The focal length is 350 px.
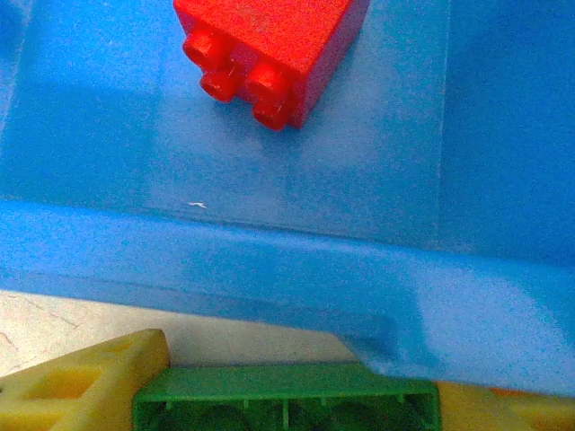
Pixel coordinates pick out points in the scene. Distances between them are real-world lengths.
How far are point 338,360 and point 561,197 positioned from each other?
2.51 inches

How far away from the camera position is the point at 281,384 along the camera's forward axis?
80 mm

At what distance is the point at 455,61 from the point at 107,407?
0.408ft

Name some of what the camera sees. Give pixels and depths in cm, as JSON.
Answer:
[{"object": "tray", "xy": [287, 171], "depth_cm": 10.5}]

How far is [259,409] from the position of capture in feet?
0.29

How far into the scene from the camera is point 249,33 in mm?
74

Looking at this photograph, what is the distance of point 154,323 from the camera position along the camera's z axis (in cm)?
9.6

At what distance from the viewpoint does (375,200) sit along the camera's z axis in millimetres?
104

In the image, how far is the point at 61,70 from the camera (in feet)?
0.36

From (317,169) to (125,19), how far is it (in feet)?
0.26

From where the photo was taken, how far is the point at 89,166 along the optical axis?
0.346 feet

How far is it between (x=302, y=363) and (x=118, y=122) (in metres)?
0.09

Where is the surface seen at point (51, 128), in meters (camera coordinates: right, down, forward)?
(-0.071, -0.027, 0.107)

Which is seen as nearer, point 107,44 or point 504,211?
point 504,211

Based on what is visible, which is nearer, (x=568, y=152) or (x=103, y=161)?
(x=568, y=152)

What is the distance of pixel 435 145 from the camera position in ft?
0.35

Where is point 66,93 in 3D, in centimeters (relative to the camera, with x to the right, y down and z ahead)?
(-6.7, -3.8, 10.8)
